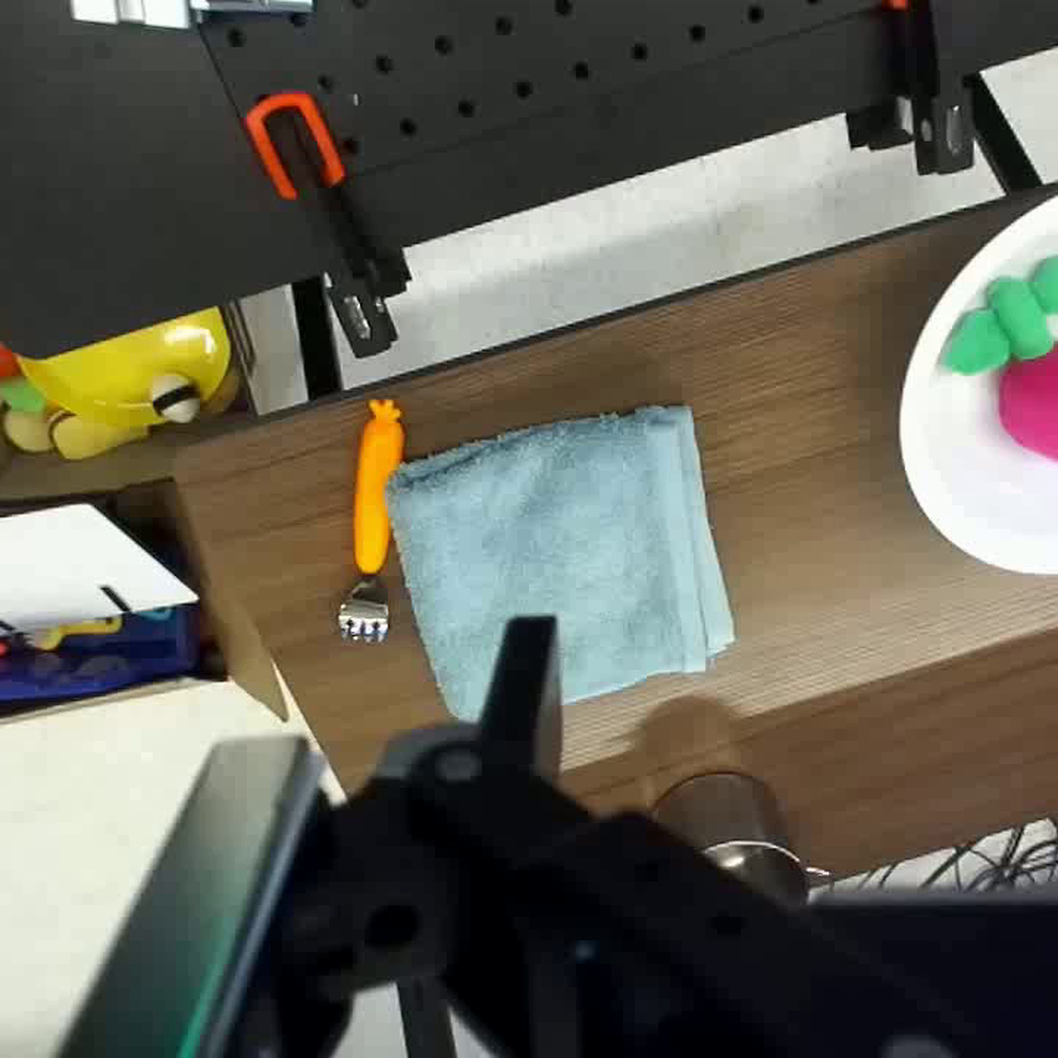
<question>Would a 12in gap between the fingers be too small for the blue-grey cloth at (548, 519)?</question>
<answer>no</answer>
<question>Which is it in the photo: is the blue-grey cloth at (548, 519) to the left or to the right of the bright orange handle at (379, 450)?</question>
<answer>right</answer>
